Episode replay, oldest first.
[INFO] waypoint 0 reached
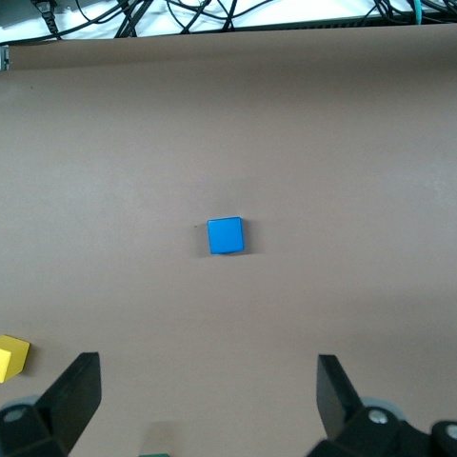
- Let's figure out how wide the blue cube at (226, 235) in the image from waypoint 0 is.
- 5.0cm
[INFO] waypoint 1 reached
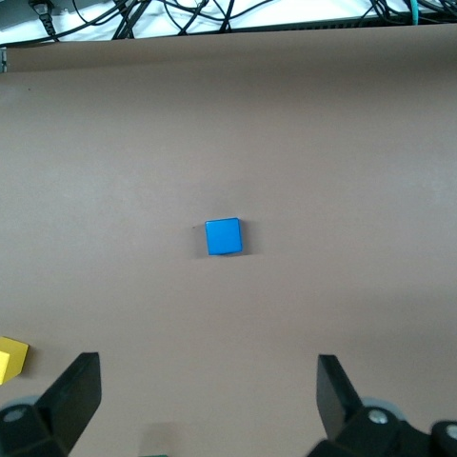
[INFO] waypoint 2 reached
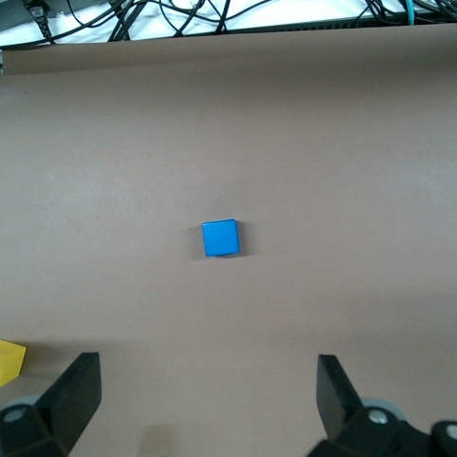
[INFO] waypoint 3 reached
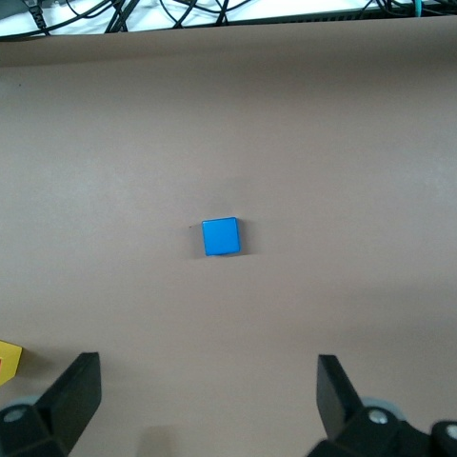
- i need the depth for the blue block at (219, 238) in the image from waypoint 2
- 53.7cm
